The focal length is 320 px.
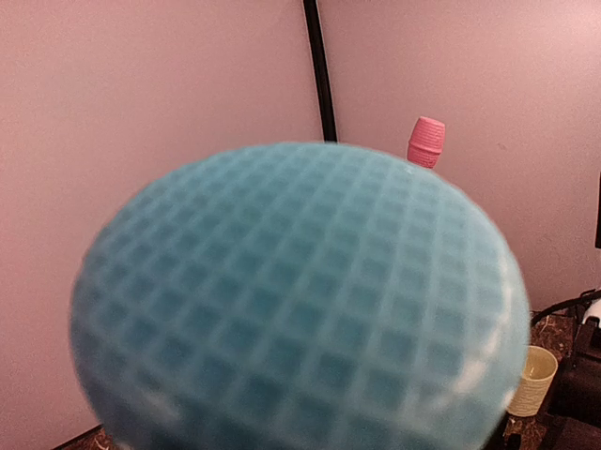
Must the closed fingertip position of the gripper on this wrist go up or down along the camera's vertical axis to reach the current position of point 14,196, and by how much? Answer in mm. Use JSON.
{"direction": "up", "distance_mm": 103}

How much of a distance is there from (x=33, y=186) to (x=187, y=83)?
366 mm

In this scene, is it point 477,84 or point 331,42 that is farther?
point 331,42

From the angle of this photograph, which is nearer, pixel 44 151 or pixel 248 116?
pixel 44 151

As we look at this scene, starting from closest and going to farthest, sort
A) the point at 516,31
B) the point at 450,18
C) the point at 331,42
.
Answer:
the point at 516,31 → the point at 450,18 → the point at 331,42

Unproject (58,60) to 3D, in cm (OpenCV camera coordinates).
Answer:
(-39.8, -28.3, 39.6)

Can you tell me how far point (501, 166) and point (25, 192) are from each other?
3.228 feet

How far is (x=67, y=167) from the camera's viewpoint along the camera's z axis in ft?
1.47

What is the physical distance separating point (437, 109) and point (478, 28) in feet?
0.80

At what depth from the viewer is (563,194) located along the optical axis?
56.8 cm

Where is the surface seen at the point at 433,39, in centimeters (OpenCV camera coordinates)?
(35.7, -47.4, 66.8)

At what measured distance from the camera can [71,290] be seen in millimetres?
469

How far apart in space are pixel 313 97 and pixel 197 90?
398 mm

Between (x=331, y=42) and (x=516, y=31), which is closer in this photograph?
(x=516, y=31)

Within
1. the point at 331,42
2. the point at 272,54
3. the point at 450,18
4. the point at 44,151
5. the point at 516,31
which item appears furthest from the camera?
the point at 331,42

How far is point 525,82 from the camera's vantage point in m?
0.56

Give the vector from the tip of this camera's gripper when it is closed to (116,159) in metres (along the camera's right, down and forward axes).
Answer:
(-0.321, -0.175, 0.424)

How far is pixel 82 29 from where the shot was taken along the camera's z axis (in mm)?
412

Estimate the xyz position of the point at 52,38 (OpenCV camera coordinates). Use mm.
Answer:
(-410, -321, 376)

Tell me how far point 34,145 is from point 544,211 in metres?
1.06

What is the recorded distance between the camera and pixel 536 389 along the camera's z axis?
349mm

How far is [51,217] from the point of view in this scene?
1.428 ft

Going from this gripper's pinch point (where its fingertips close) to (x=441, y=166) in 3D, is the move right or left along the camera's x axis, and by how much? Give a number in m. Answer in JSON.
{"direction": "right", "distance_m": 0.389}

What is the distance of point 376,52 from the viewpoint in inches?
30.90

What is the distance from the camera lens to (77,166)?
462mm

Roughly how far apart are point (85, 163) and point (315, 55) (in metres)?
0.73

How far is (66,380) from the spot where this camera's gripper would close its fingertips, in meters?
0.60
